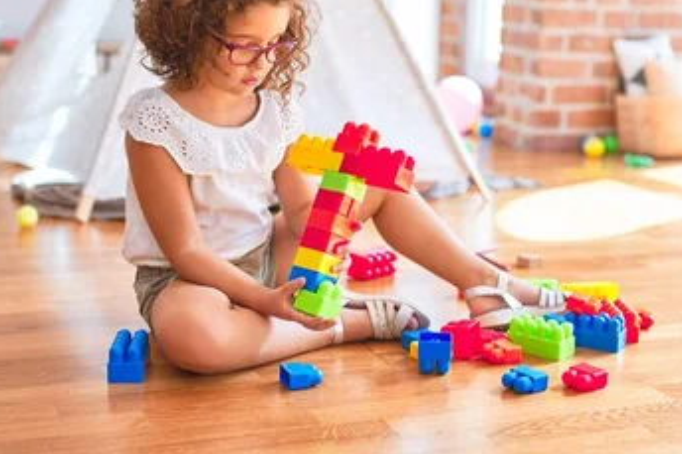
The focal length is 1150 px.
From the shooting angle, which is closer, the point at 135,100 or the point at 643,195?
the point at 135,100

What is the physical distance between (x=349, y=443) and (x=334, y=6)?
1644 millimetres

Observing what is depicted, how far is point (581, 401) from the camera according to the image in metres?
1.50

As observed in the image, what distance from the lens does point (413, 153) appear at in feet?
9.32

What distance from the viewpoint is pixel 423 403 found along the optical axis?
1.50 m

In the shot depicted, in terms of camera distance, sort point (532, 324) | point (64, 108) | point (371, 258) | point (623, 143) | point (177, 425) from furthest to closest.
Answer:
point (623, 143), point (64, 108), point (371, 258), point (532, 324), point (177, 425)

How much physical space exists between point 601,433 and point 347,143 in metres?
0.48

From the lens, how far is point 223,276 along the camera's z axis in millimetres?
1557

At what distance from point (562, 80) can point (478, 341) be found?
2.40 metres

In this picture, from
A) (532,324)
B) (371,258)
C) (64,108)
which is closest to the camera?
(532,324)

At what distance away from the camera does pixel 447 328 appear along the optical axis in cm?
171

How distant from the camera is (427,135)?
9.44ft

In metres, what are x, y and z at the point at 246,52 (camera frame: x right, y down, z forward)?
(-0.12, -0.23, 1.54)

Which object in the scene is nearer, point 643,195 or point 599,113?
point 643,195

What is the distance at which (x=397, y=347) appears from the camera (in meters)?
1.74

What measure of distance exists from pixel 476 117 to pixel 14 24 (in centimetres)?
269

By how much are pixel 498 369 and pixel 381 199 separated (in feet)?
1.07

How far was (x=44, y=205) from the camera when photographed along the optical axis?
9.12 feet

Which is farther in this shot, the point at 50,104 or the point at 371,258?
the point at 50,104

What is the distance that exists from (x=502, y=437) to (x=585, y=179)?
2.06 m

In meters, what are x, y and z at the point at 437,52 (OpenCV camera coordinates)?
(0.45, -0.81, 5.35)

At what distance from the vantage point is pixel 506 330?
5.83 ft

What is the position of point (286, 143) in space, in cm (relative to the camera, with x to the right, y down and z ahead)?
(-8, -12, 171)
